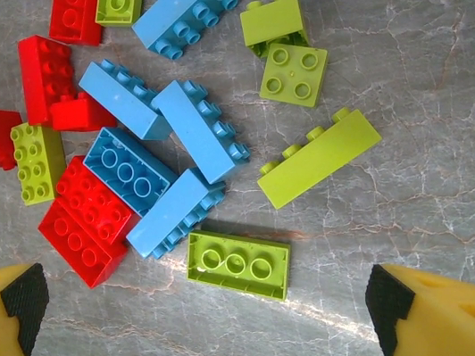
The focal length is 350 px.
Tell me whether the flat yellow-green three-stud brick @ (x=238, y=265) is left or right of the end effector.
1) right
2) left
1) right
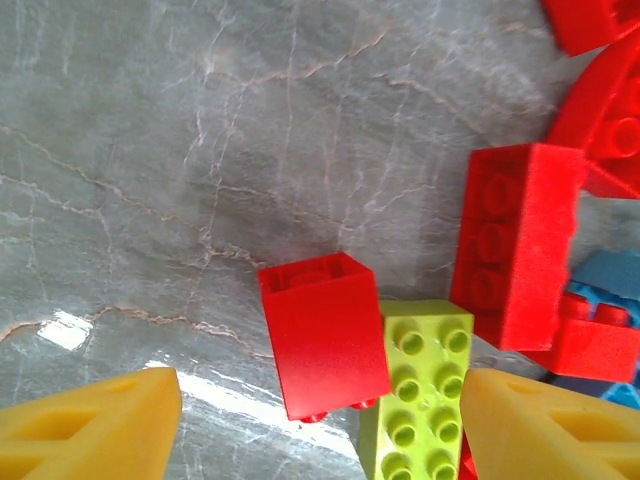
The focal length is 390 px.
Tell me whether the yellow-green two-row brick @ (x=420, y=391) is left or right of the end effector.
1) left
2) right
2) right
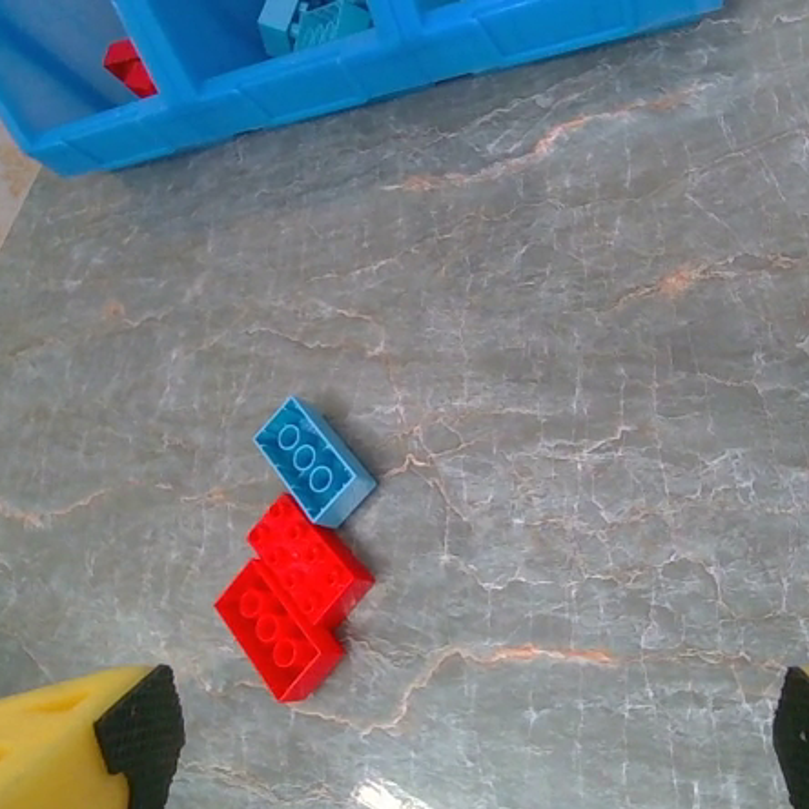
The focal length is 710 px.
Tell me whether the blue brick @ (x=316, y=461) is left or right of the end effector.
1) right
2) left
2) left
